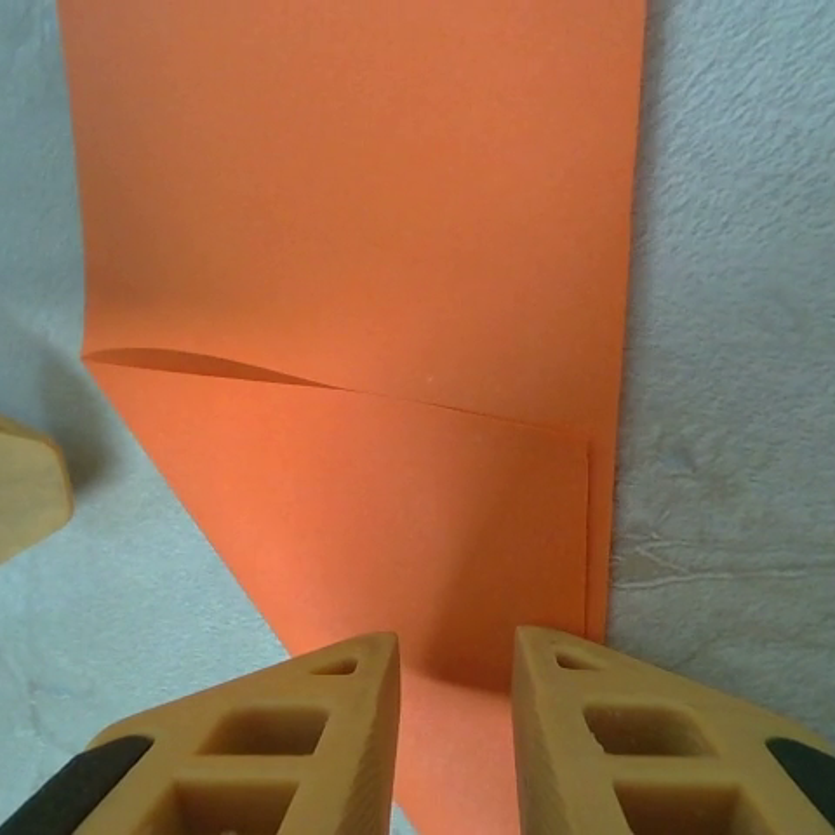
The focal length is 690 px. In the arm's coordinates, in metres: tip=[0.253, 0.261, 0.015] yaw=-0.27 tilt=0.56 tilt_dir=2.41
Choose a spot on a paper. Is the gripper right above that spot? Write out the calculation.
Paper: at (373, 261)
Where the gripper would land: (471, 649)
Offset right in the image ≈ -0.014 m
Offset up in the image ≈ 0.053 m
Image right, in the arm's axes = (cos(yaw), sin(yaw)) = (cos(-0.27), sin(-0.27)) = (0.964, -0.267)
Image up, in the arm's axes = (-sin(yaw), cos(yaw)) = (0.267, 0.964)
Move = offset right × image right + offset up × image up = -0.014 × (0.964, -0.267) + 0.053 × (0.267, 0.964) = (0.001, 0.055) m
New position = tip + move = (0.253, 0.261) + (0.001, 0.055) = (0.254, 0.316) m
Length of the move = √(0.001² + 0.055²) = 0.055 m
Lined up (within 0.02 m)? 0.055 ≥ 0.02, so no
